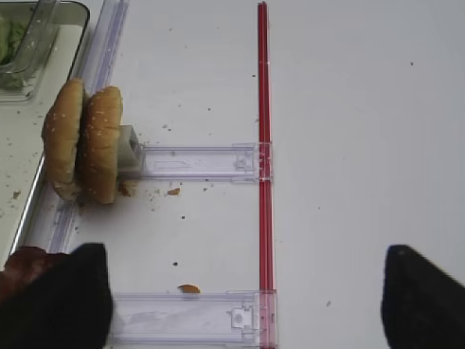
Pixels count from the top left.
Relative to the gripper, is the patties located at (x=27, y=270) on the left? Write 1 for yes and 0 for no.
1
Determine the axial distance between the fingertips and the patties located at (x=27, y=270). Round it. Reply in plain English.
The approach-axis offset between the TCP and the patties located at (x=27, y=270) is 0.14 m.
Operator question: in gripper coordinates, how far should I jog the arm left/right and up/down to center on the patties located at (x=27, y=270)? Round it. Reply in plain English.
The alignment correction needed for the patties located at (x=27, y=270) in the gripper's own frame is 0.14 m left and 0.10 m down.
